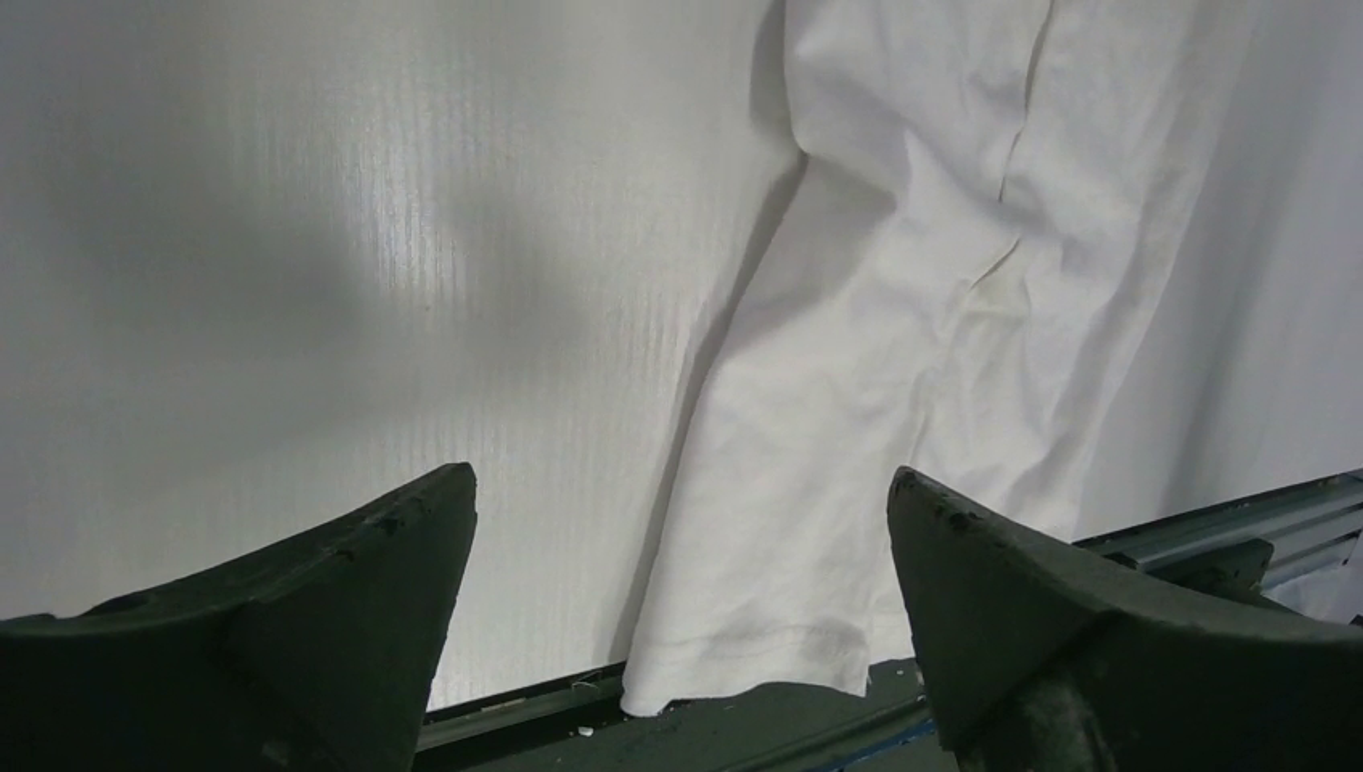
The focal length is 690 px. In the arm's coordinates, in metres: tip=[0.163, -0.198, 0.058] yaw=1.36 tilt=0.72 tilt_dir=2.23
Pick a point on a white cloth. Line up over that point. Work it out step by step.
White cloth: pixel (1010, 121)
Spot straight below the gripper: (579, 392)
Error right in the picture ≈ 0.157 m
Error up in the picture ≈ 0.073 m
Picture right, in the arm's axes = (cos(yaw), sin(yaw)) = (cos(1.36), sin(1.36)) = (0.209, 0.978)
Picture up, in the arm's axes = (-sin(yaw), cos(yaw)) = (-0.978, 0.209)
Move = error right × picture right + error up × picture up = 0.157 × (0.209, 0.978) + 0.073 × (-0.978, 0.209) = (-0.039, 0.169) m
New position = tip + move = (0.163, -0.198) + (-0.039, 0.169) = (0.124, -0.029) m
Length of the move = √((-0.039)² + 0.169²) = 0.173 m
Lined up before moving (within 0.02 m)? 0.173 ≥ 0.02, so no
